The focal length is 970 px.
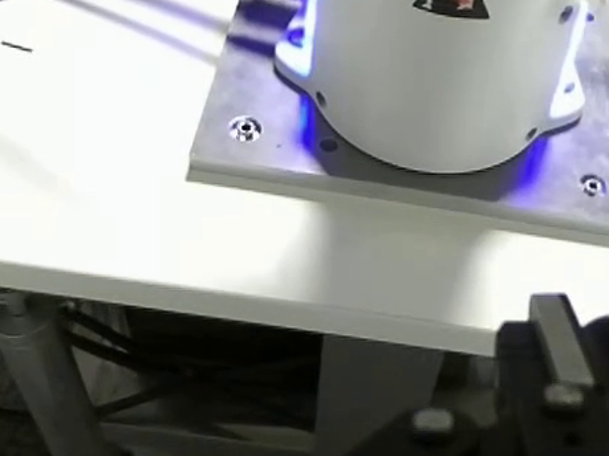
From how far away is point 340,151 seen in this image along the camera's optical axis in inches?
21.19

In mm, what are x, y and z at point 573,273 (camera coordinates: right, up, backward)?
(151, -26, -522)

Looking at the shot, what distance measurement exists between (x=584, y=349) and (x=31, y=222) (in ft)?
1.367

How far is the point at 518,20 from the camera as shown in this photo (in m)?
0.466

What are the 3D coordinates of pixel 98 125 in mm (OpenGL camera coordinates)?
(-113, 57, -558)

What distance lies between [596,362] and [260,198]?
0.401 m

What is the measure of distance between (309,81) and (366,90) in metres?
0.054

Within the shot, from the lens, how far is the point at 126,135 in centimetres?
55.4

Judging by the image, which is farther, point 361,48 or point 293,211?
point 293,211

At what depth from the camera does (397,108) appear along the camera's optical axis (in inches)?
19.93

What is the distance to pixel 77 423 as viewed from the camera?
0.678 metres

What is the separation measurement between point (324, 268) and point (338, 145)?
7.5cm

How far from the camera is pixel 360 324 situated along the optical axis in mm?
500

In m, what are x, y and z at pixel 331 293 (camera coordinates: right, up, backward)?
(0.015, -0.034, -0.501)

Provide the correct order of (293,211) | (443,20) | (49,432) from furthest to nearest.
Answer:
(49,432), (293,211), (443,20)

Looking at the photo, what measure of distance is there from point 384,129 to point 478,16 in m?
0.087

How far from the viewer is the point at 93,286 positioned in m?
0.502

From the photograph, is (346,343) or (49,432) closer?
(346,343)

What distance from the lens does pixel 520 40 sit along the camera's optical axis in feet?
1.567

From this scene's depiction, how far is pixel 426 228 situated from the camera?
531 mm

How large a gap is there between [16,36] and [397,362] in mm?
297

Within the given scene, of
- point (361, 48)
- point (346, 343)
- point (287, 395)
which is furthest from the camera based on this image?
point (287, 395)
